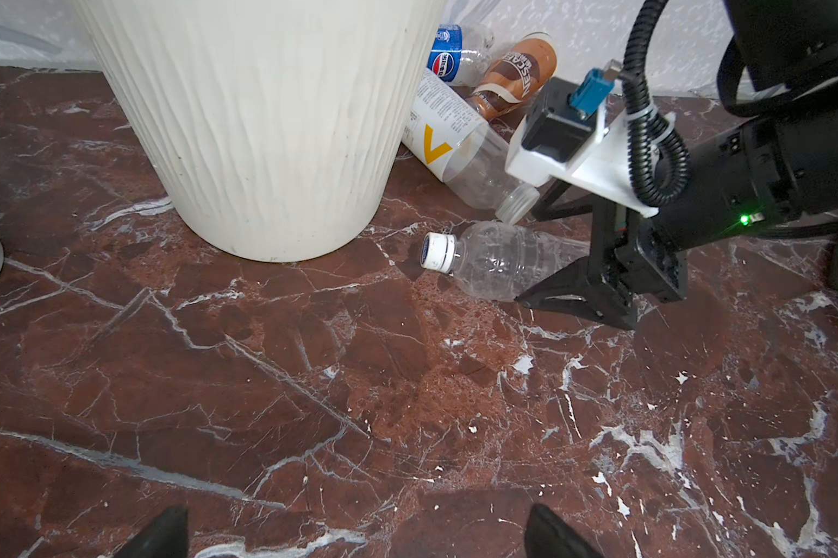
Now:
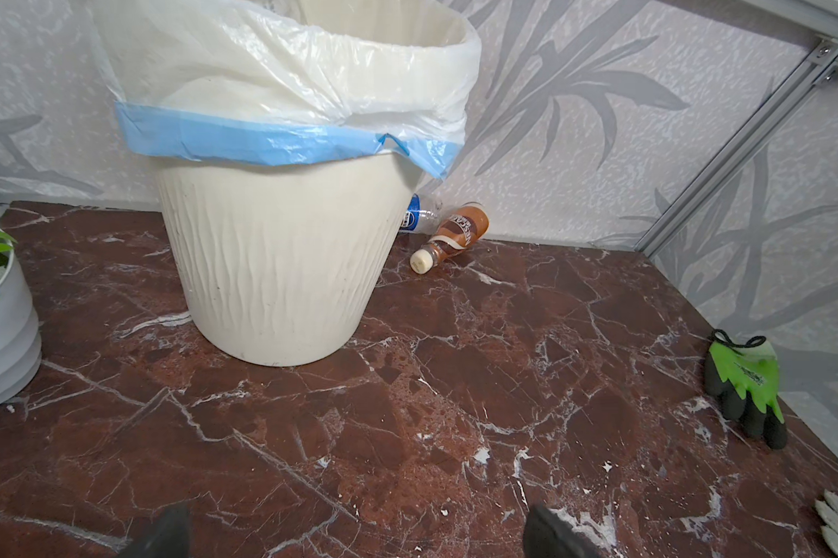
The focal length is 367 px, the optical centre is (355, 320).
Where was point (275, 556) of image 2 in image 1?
[275, 474]
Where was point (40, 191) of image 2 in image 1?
out of view
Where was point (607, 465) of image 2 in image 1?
[682, 377]
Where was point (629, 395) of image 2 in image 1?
[721, 291]
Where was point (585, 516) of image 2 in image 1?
[646, 435]
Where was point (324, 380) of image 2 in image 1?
[332, 277]
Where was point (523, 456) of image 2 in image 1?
[575, 365]
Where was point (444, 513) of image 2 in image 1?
[473, 430]
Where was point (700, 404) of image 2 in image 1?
[818, 301]
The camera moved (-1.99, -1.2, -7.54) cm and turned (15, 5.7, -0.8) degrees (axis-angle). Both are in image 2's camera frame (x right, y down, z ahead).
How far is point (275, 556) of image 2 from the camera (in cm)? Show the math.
Same point in image 1: (275, 474)
Lens distortion: small, but non-square pixels can throw off triangulation
Estimated depth: about 29.7 cm
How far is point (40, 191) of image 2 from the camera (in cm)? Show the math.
Same point in image 1: out of view, so can't triangulate
Estimated depth: about 49.8 cm
